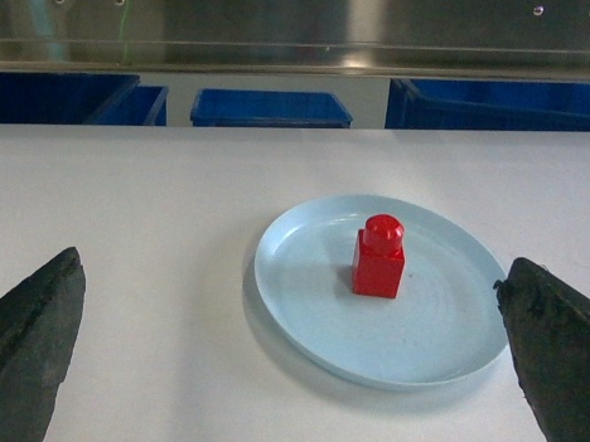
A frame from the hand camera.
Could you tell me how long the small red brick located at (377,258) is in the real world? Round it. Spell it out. six centimetres
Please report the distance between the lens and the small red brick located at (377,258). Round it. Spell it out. thirty-four centimetres
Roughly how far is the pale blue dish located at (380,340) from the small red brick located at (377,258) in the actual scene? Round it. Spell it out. five centimetres
